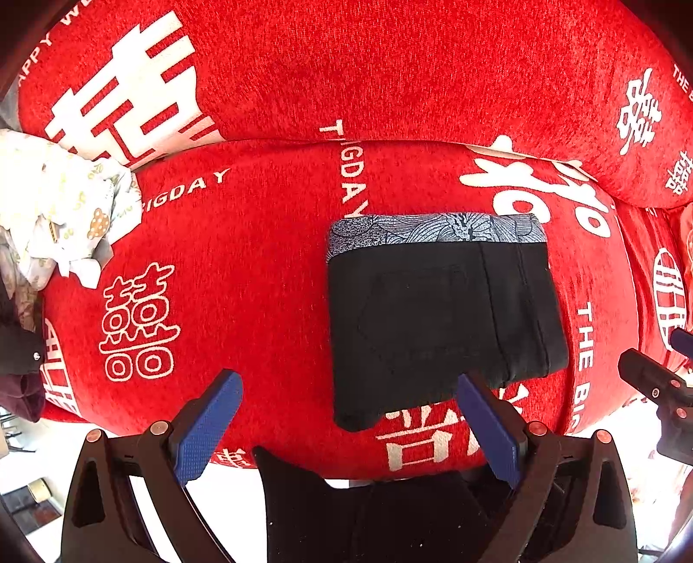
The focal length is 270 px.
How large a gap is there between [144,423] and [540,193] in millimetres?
766

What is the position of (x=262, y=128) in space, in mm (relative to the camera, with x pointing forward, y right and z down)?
(334, -127, -250)

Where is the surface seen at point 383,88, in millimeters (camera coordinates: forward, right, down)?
(261, 47, -258)

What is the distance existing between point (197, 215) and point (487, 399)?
426mm

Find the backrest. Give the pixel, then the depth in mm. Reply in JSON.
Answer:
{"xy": [390, 65], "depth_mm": 229}

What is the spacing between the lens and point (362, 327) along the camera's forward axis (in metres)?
0.249

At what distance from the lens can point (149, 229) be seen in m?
0.351

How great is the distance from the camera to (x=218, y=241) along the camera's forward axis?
352 millimetres

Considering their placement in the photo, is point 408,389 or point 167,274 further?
point 167,274

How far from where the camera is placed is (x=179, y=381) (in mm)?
312

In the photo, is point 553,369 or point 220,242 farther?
point 220,242

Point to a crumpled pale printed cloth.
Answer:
(56, 208)

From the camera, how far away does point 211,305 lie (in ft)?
1.097

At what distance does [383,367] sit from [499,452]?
0.175 metres

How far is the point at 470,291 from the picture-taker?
254 millimetres

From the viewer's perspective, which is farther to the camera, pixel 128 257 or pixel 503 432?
pixel 128 257

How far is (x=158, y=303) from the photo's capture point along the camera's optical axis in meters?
0.329

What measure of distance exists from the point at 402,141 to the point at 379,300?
28.5cm

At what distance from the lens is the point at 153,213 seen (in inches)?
14.01
